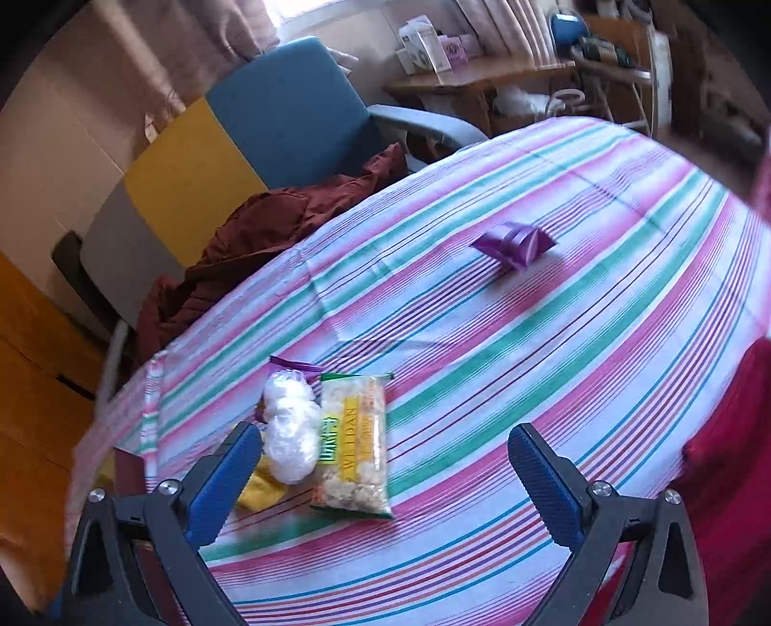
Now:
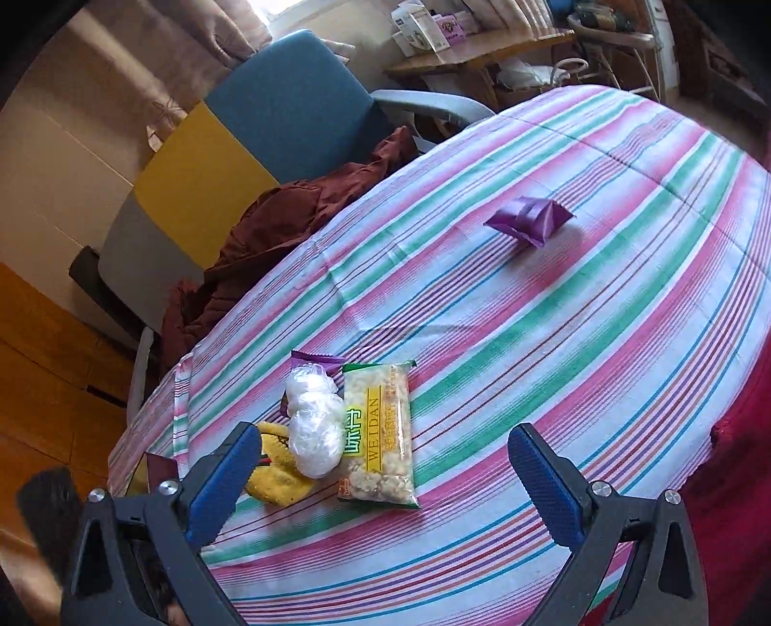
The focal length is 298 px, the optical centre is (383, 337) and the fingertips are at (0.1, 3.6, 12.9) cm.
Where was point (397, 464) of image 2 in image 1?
[372, 474]
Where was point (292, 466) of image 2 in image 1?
[265, 471]
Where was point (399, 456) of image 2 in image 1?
[374, 466]
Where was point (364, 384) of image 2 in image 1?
[341, 394]
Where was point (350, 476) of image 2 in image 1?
[324, 484]
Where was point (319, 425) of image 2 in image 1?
[296, 431]
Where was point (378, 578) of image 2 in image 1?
[348, 587]
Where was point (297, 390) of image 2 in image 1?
[275, 395]
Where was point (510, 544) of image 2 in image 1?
[483, 555]
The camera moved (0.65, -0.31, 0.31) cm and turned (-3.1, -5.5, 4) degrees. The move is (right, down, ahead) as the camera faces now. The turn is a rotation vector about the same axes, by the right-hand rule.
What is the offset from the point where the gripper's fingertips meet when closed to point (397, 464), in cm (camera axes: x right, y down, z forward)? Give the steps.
Same point in image 1: (372, 474)
Lens distortion: too large to triangulate
Estimated depth ≈ 17.3 cm
Right of the camera ≈ 0.9 cm
Down from the camera ≈ 7.9 cm
From the fingertips = (right, down, depth) - fingertips = (0.9, 7.9, 17.3) - (0.1, 3.6, 12.9) = (0.8, 4.3, 4.4) cm
Between the fingers? no
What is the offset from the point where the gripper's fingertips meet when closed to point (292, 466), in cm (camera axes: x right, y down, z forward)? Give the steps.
Same point in image 1: (265, 471)
Lens distortion: too large to triangulate
Estimated depth ≈ 19.5 cm
Right of the camera ≈ -6.6 cm
Down from the camera ≈ 9.3 cm
From the fingertips = (right, down, depth) - fingertips = (-6.6, 9.3, 19.5) - (0.1, 3.6, 12.9) = (-6.7, 5.7, 6.6) cm
Between the fingers? no
